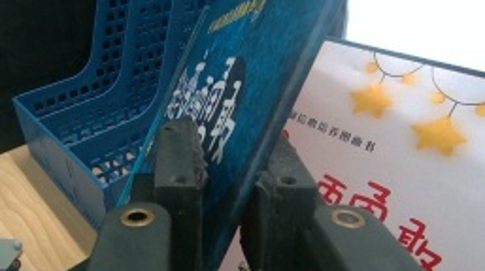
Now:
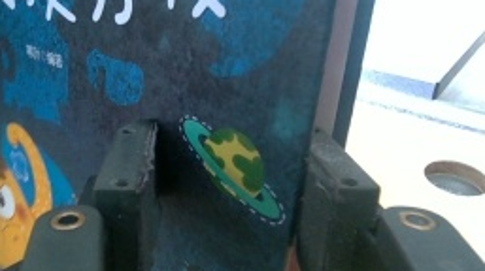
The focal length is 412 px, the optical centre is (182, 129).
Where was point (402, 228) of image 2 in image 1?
on the gripper
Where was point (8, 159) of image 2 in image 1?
out of view
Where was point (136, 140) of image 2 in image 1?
on the gripper
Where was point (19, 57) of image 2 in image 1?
hidden
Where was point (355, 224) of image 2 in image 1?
on the gripper
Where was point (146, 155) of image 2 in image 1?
on the gripper
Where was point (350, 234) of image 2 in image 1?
on the gripper
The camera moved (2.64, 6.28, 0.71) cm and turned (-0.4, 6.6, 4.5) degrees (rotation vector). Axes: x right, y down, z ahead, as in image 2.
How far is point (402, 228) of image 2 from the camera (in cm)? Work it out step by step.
Match in image 1: it moves with the camera, so can't triangulate
Depth by eye ≈ 6.5 cm
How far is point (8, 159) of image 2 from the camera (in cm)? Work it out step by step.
Match in image 1: out of view, so can't triangulate
Depth by eye ≈ 17.8 cm
